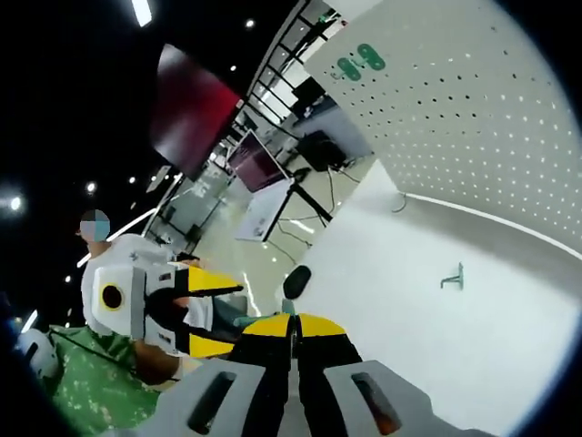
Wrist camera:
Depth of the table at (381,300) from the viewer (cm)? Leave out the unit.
31.3
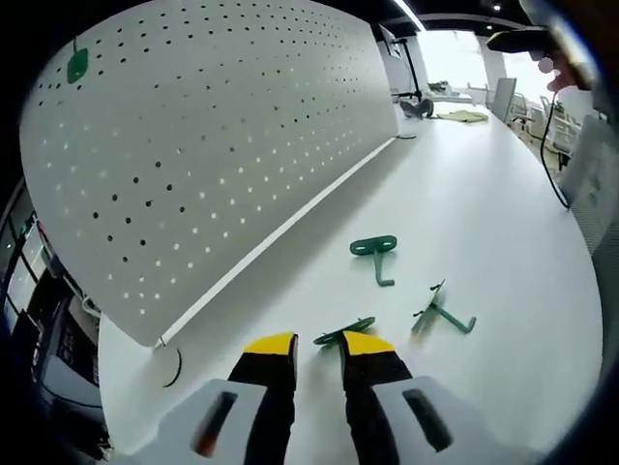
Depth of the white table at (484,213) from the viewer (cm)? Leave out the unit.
18.1
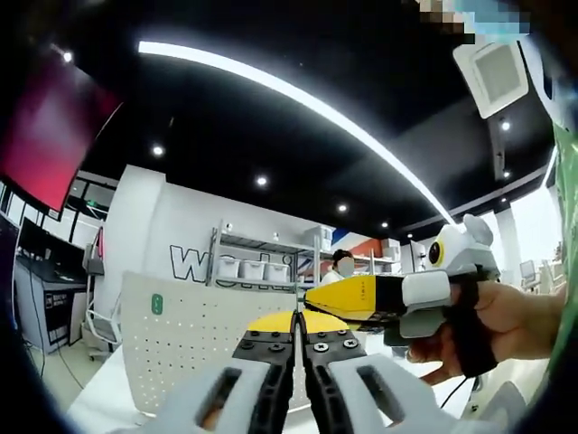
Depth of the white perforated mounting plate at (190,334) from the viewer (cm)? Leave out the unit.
30.4
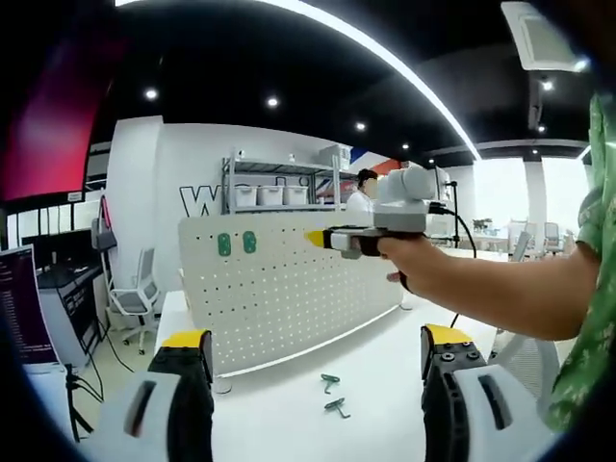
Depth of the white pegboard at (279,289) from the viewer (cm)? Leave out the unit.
43.9
